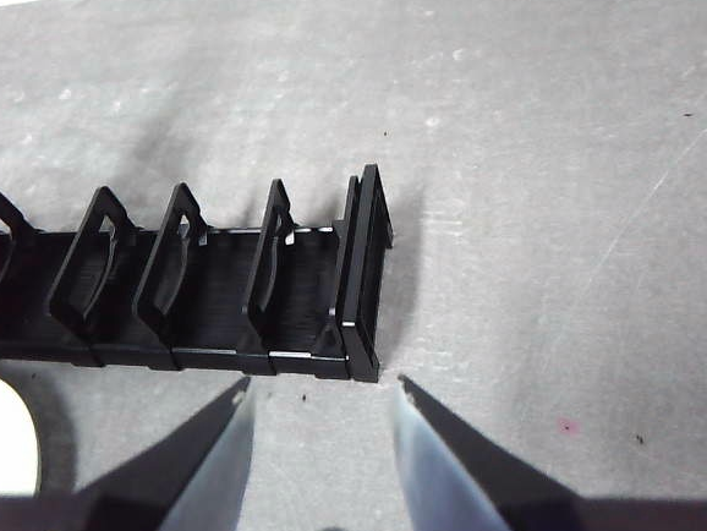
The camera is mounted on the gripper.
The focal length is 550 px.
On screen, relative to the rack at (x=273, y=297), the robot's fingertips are lower.
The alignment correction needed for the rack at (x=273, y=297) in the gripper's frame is 3.6 centimetres left and 7.7 centimetres down.
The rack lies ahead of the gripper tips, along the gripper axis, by 24.2 centimetres.
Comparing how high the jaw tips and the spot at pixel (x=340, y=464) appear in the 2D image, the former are higher.
